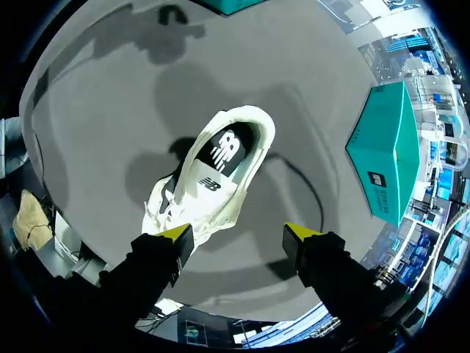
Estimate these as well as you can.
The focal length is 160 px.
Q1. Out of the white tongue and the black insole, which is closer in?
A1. The white tongue.

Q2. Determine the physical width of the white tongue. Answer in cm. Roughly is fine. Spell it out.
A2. Five centimetres.

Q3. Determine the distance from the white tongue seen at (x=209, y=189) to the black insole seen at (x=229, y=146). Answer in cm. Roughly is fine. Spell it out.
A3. Seven centimetres.

